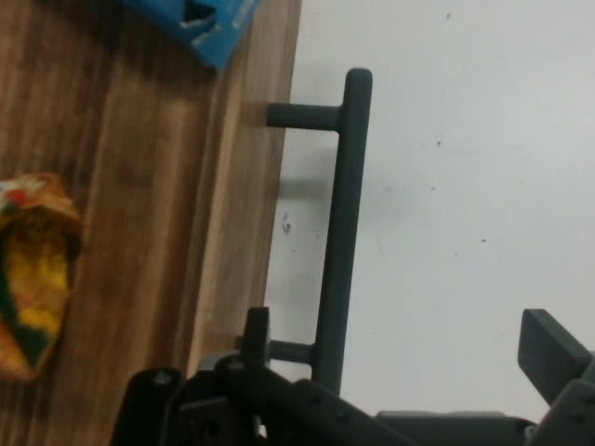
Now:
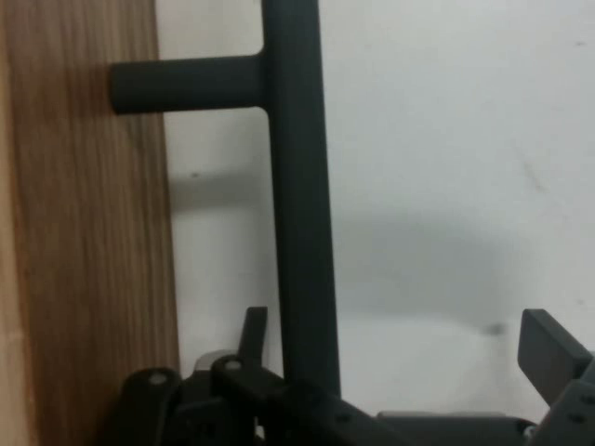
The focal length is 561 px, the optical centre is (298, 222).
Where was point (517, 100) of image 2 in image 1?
out of view
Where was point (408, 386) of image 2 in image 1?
hidden
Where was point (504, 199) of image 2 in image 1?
out of view
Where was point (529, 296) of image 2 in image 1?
out of view
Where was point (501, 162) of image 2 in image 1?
out of view
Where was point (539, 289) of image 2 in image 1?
out of view
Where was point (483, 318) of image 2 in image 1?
out of view
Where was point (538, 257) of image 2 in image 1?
out of view
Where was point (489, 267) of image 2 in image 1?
out of view
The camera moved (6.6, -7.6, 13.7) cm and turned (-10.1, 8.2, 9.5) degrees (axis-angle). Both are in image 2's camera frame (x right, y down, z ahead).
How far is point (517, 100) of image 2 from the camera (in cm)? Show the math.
In image 1: out of view, so can't triangulate
Depth by eye ≈ 21.0 cm
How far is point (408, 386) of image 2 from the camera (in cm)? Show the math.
In image 1: hidden, so can't triangulate
Depth by eye ≈ 21.4 cm
